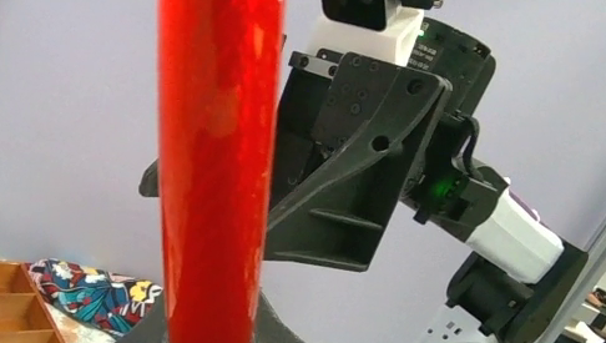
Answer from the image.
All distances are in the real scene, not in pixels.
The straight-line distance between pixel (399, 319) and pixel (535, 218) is 408 mm.
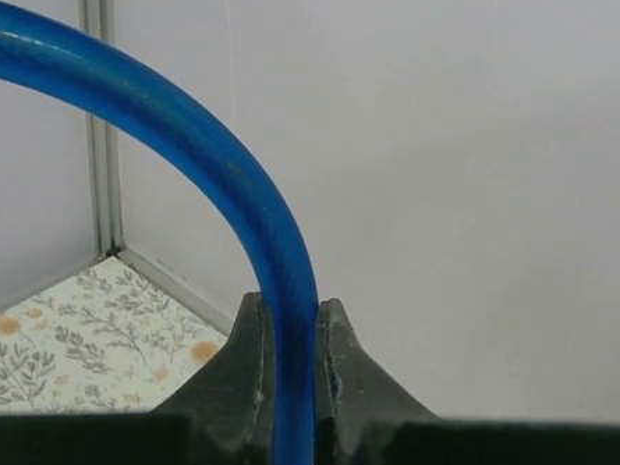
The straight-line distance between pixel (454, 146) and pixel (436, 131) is 21 mm.
